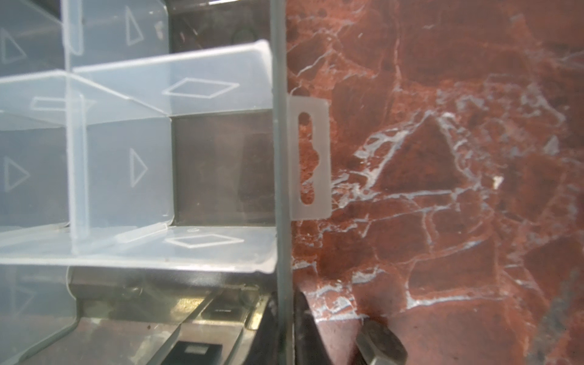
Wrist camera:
When pixel (297, 344) and pixel (317, 72) are compared by distance to the camera, the closer is pixel (297, 344).
The real-world distance between pixel (381, 42) and pixel (51, 293) is approximately 236 mm.
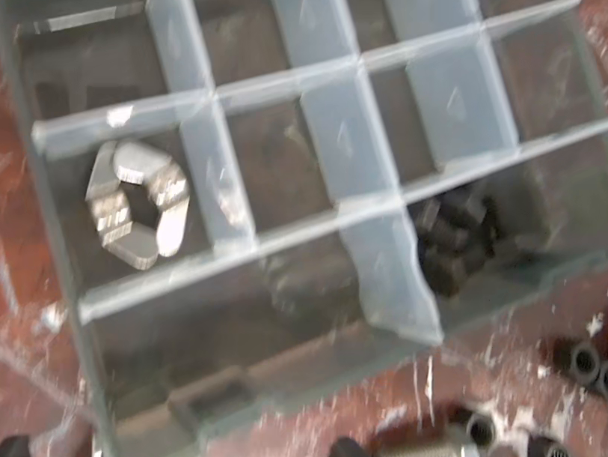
When pixel (535, 282) and pixel (157, 184) are compared by distance to the camera, the closer is pixel (157, 184).
The real-world distance between pixel (166, 70) and pixel (290, 138) is approximately 77 mm.
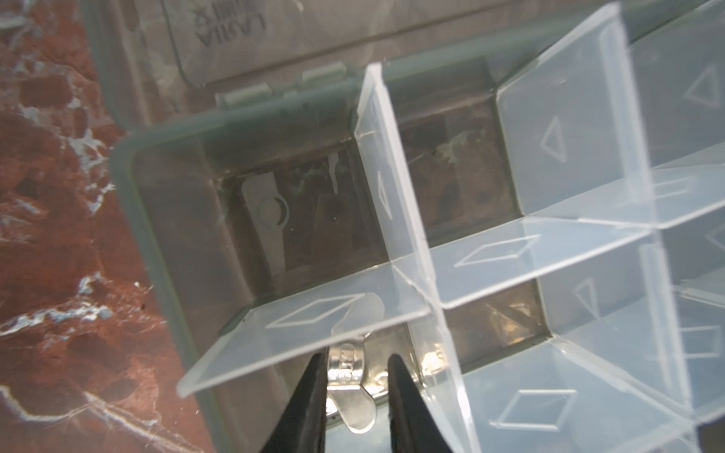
When pixel (365, 396) and pixel (638, 278) are compared by distance to the camera, the closer is pixel (638, 278).
The real-world distance between pixel (638, 278) and pixel (151, 390) is approximately 206 mm.
